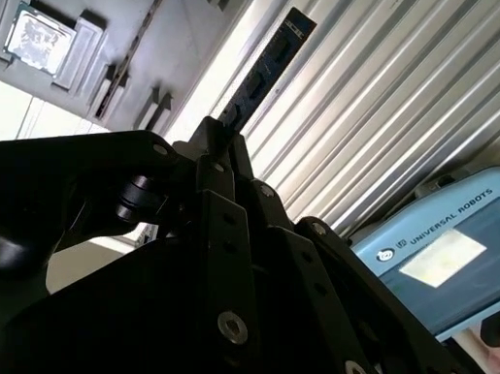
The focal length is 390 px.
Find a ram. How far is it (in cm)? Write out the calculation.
Position in the image: (271, 71)
Opposite edges: (226, 126), (304, 15)
Size in the image = √((304 - 226)² + (126 - 15)²) = 136 px
Real size ≈ 4.9 cm
Depth = focal length · real size / size in the image = 390 · 4.9 / 136 = 14.1 cm
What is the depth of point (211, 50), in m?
0.276
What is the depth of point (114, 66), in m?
0.273
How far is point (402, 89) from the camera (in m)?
0.307
